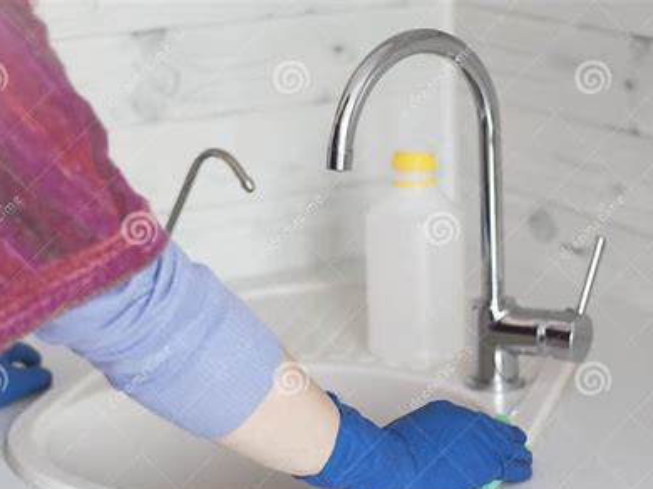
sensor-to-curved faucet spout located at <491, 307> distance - 225 cm
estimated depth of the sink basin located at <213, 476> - 236 cm
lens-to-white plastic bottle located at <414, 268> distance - 238 cm
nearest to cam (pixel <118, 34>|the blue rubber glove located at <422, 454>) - the blue rubber glove located at <422, 454>
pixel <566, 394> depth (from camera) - 226 cm
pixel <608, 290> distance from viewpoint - 251 cm
